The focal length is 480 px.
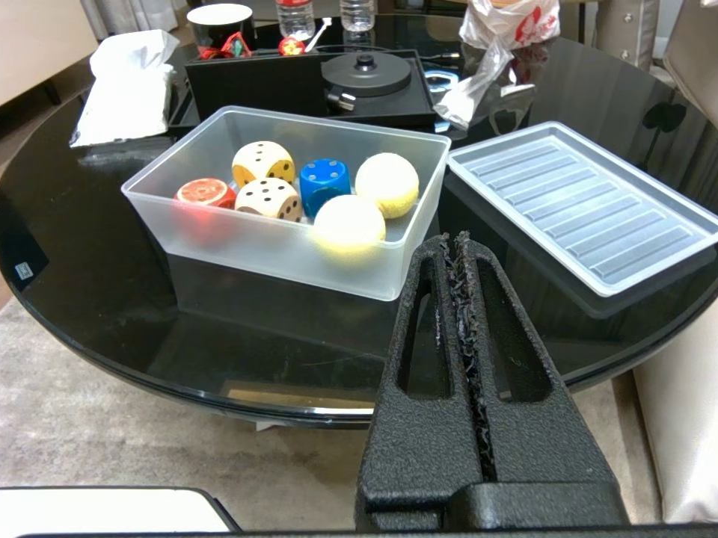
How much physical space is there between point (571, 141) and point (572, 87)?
18.6cm

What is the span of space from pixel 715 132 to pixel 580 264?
1.183ft

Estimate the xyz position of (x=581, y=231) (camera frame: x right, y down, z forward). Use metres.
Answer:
(0.219, -0.038, 0.472)

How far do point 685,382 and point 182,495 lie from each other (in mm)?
676

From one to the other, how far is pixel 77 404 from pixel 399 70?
75.1 centimetres

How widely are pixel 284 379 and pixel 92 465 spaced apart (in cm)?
57.2

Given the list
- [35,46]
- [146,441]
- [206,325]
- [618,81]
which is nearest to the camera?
[206,325]

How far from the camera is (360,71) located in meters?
0.730

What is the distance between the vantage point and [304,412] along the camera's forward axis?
13.96 inches

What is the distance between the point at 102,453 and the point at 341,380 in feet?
1.969

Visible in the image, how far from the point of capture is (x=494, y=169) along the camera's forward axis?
1.816 ft

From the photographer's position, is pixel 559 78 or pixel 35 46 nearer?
pixel 559 78

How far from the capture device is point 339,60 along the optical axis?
2.488 ft

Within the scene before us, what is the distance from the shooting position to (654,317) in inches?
15.35

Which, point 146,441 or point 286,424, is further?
point 146,441

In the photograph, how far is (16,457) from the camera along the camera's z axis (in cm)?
79.9

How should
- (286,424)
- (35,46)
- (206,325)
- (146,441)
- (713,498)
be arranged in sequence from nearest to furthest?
(286,424) < (206,325) < (713,498) < (146,441) < (35,46)

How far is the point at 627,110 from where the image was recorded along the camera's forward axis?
0.653 metres

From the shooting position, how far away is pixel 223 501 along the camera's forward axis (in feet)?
2.368

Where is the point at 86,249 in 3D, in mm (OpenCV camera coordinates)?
(-262, -19, 499)

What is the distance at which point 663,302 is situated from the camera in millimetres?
400

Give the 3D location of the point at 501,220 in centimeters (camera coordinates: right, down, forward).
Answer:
(14.5, -5.1, 49.5)

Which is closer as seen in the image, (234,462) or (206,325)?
(206,325)
